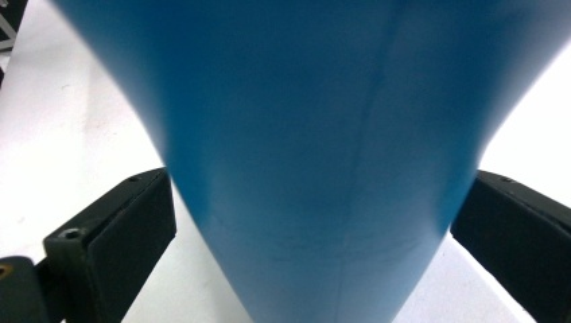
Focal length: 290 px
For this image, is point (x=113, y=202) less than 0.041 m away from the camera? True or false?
false
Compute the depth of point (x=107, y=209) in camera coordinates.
0.07 m
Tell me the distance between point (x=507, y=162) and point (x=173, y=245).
0.21 m
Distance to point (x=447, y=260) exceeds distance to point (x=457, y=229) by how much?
0.06 m
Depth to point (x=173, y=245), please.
0.17 m
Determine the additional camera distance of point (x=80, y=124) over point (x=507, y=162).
0.05 m
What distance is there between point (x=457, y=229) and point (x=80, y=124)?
0.27 m
